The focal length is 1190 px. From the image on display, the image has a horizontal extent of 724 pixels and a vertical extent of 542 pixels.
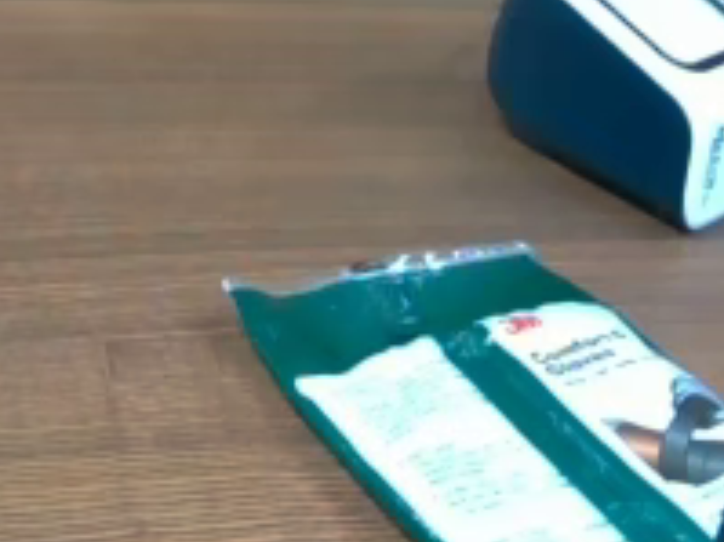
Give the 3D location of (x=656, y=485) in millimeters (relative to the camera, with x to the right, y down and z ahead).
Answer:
(80, 59, 368)

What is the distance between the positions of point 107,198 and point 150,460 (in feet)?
0.470

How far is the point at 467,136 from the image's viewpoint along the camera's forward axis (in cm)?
56.2

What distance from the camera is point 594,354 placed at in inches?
16.25

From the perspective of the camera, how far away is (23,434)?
34.8 centimetres

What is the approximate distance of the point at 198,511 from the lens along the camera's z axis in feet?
1.116

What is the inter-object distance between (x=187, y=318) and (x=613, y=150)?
214 millimetres

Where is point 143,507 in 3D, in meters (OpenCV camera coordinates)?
(-0.062, 0.066, 0.336)

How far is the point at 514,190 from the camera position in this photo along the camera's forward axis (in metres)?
0.528

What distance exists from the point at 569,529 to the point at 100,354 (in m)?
0.150

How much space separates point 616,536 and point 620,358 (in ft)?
0.256

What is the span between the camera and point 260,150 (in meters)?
0.515

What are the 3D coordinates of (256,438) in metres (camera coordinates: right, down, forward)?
(-0.034, 0.051, 0.370)

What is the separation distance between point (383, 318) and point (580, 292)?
0.081 m

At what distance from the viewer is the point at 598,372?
405 mm

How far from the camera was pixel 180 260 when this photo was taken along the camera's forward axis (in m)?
0.436

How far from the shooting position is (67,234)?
0.434 m

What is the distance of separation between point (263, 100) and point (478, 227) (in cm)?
12.3
